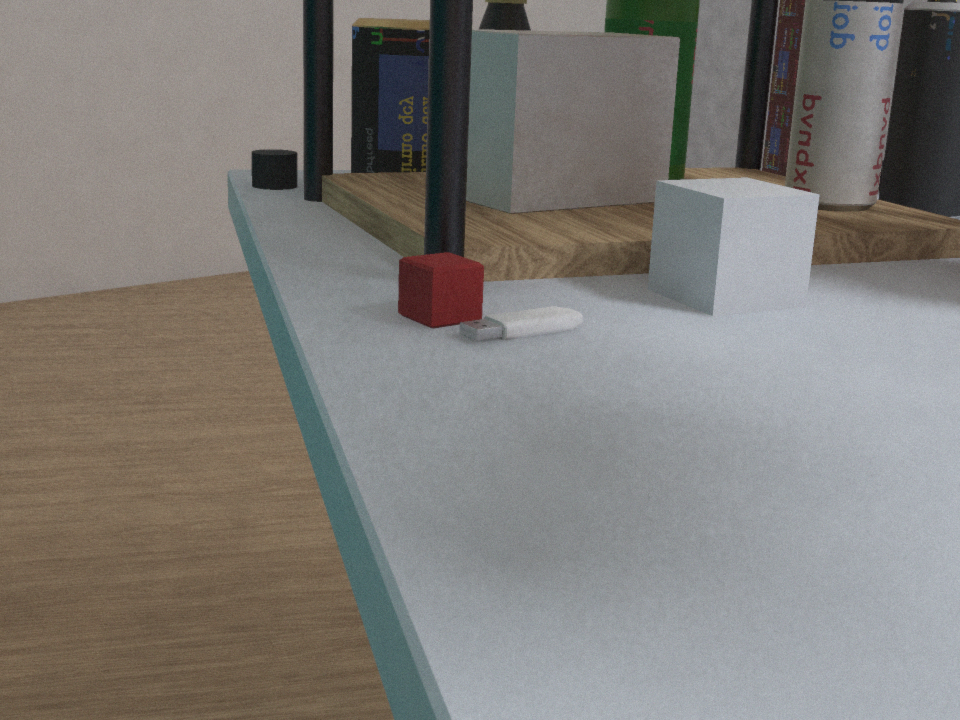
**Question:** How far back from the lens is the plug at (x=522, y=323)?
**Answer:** 459 mm.

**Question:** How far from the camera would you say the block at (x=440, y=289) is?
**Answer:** 466 mm.

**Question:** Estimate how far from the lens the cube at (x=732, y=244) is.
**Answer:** 501 mm.

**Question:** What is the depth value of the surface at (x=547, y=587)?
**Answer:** 266 mm.

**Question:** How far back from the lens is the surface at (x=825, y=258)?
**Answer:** 620 mm.

